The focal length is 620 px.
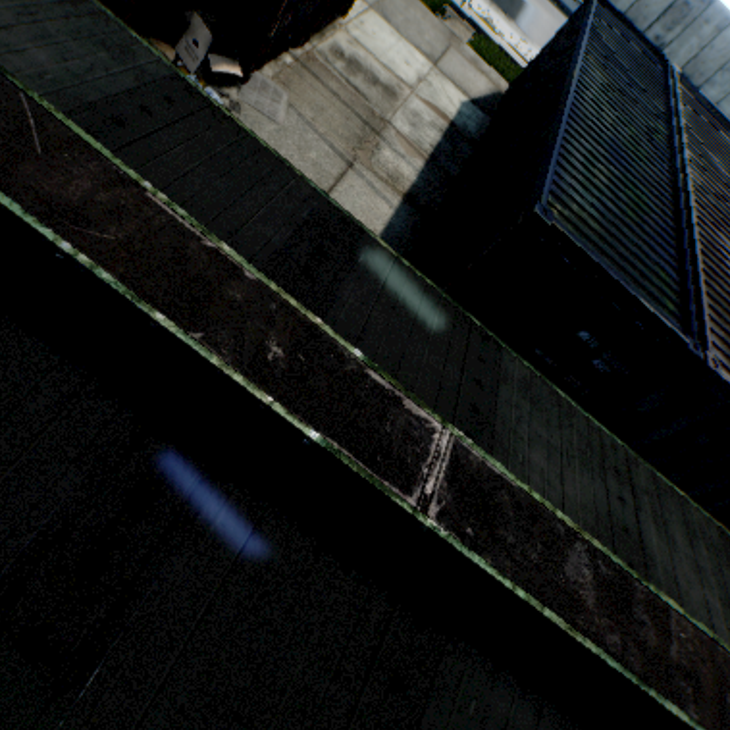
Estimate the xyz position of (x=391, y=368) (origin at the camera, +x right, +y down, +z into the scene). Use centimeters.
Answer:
(12, 2, 305)

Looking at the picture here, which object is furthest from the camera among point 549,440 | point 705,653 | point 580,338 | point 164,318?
point 580,338

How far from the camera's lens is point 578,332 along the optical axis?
757 cm

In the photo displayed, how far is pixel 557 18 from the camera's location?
26294 millimetres

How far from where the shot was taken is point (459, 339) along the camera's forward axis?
3704mm

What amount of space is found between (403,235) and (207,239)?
8.56 meters

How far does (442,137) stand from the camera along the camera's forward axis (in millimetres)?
13698

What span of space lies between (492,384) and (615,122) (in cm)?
903

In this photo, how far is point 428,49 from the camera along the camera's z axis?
52.3ft

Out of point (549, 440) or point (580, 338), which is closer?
point (549, 440)

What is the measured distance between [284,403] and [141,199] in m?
1.00

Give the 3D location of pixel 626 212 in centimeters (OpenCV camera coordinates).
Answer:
(353, -207, 874)

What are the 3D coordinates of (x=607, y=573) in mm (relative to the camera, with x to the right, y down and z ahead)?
(1097, 952, 2883)

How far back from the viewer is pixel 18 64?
2.66 meters

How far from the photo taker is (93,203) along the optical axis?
7.39 feet

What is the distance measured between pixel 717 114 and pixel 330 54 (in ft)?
33.5

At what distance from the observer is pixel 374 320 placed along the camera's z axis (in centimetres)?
323

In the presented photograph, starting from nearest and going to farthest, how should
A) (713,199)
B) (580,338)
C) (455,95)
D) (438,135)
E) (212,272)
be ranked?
1. (212,272)
2. (580,338)
3. (713,199)
4. (438,135)
5. (455,95)

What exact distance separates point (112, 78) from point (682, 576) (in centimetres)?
412

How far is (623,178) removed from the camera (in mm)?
9440

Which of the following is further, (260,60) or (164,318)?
(260,60)

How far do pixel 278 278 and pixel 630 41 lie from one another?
1573 centimetres

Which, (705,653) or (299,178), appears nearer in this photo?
(705,653)
